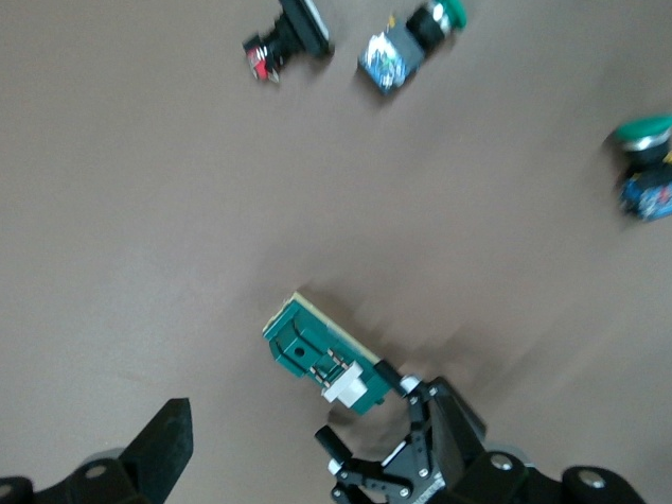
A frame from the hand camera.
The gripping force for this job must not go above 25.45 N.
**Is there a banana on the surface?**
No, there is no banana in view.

**What's the spatial distance between the switch at (316, 358) and pixel (556, 171)? I need it in centimeters.**
About 25.3 centimeters apart.

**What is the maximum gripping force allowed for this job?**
The maximum gripping force allowed is 25.45 N.

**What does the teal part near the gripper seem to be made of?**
Plastic

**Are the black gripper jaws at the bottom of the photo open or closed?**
Open

